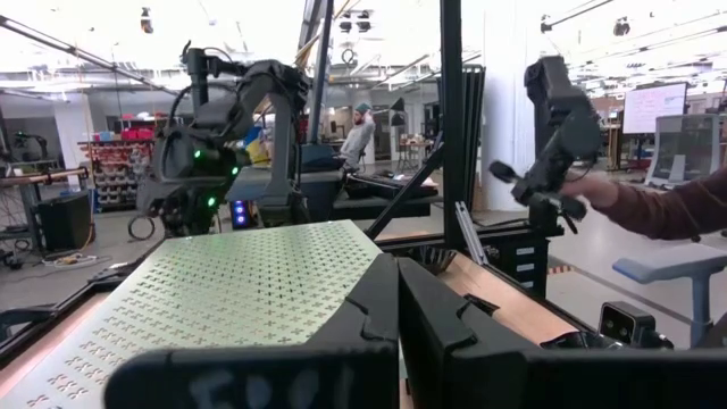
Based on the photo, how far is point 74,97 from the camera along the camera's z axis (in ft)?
13.255

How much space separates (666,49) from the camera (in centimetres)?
386.5

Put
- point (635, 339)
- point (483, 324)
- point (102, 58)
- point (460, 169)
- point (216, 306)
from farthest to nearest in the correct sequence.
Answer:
point (102, 58)
point (460, 169)
point (635, 339)
point (216, 306)
point (483, 324)

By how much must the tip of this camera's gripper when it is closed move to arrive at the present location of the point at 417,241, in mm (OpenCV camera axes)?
(92, 48, 630)

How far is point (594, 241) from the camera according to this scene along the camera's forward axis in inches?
103.26

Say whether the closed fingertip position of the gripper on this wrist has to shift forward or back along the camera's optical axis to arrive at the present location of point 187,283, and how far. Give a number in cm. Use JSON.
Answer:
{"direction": "forward", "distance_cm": 11.9}

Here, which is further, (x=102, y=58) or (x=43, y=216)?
(x=102, y=58)

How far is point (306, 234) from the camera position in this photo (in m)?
0.294

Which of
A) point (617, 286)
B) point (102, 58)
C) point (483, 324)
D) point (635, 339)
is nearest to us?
point (483, 324)

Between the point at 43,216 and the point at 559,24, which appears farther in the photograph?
the point at 559,24

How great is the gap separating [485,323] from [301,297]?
0.488 feet

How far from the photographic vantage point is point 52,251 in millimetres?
3191

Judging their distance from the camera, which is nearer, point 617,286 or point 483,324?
point 483,324

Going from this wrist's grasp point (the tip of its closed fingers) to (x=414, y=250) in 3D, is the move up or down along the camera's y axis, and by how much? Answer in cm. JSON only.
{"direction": "down", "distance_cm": 6.2}

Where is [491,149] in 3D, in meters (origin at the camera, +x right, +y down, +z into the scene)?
(1.324, -0.623, 3.906)

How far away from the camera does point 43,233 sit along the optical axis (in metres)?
3.242

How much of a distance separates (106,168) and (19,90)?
1.209 meters

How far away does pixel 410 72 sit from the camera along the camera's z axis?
4093mm

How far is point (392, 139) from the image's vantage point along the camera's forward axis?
371.1 centimetres

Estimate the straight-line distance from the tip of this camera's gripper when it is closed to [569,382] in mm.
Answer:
74

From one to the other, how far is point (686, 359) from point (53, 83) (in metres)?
5.399

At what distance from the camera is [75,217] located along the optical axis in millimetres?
3289

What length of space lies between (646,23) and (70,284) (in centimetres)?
568.5

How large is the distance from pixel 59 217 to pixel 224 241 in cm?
393.3

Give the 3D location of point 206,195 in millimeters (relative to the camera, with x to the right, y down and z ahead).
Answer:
(-229, -17, 523)

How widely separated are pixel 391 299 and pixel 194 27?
4874 millimetres

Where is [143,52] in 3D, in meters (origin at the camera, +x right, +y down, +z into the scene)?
(-2.478, -1.724, 4.042)
